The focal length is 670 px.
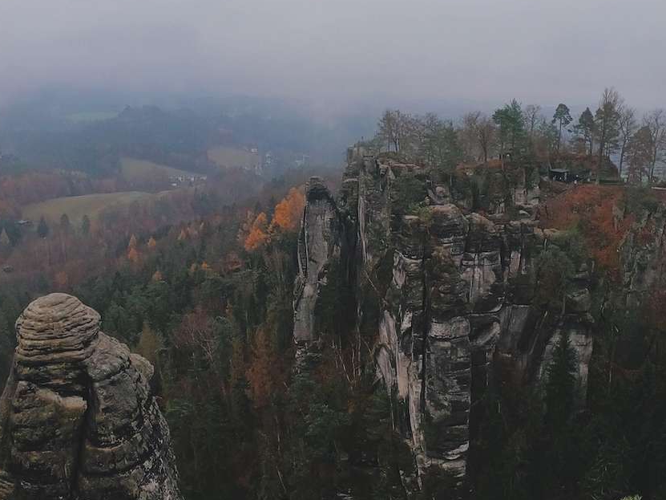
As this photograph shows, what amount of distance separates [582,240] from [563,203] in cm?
1469

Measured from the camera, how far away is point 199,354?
59.8m

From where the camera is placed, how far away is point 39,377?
50.4 feet

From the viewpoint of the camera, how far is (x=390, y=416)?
1438 inches

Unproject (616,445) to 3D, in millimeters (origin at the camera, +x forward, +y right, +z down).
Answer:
(29026, 13264, 9161)

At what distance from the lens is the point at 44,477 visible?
1534 cm

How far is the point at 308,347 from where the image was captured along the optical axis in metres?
48.1

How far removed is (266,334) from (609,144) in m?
38.1

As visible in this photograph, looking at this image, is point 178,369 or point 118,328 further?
point 118,328

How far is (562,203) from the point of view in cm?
5813

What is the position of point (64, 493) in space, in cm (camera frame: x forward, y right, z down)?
(1544, -573, 538)

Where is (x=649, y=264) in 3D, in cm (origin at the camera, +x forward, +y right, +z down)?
(4721, 2394, 111)

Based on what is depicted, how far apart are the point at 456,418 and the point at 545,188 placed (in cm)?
3728

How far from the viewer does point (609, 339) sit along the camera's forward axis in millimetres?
35976

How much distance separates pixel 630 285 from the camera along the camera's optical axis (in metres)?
44.3

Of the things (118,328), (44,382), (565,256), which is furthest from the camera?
(118,328)

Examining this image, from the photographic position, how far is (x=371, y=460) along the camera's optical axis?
37.7 metres

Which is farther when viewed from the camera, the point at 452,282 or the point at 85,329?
the point at 452,282

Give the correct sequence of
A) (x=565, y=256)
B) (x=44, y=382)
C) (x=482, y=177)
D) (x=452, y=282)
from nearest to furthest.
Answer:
(x=44, y=382) → (x=452, y=282) → (x=565, y=256) → (x=482, y=177)

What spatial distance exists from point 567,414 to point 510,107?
36814 millimetres

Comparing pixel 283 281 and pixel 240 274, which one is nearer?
pixel 283 281

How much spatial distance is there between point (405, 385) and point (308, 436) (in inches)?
288

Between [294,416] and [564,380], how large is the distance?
54.7 ft
